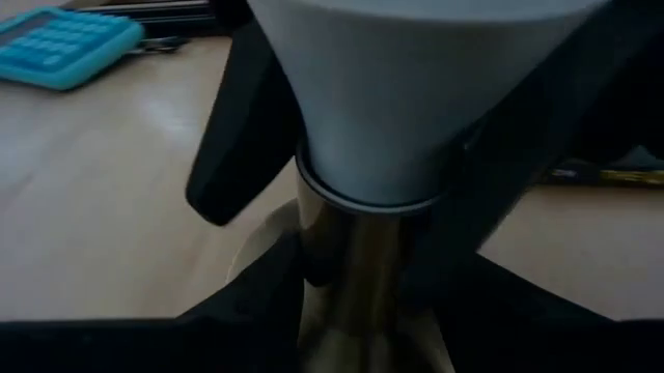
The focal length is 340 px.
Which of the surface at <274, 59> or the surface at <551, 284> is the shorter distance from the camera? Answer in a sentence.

In the comparison between the surface at <274, 59> and the surface at <551, 284>, the closer to the camera is the surface at <274, 59>.

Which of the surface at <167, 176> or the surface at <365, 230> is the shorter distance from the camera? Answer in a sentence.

In the comparison between the surface at <167, 176> and the surface at <365, 230>, the closer to the camera is the surface at <365, 230>.

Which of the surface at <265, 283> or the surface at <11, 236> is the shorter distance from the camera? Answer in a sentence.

In the comparison between the surface at <265, 283> and the surface at <11, 236>, the closer to the camera is the surface at <265, 283>.

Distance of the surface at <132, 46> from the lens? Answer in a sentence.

The surface at <132, 46> lies at roughly 324 millimeters from the camera.

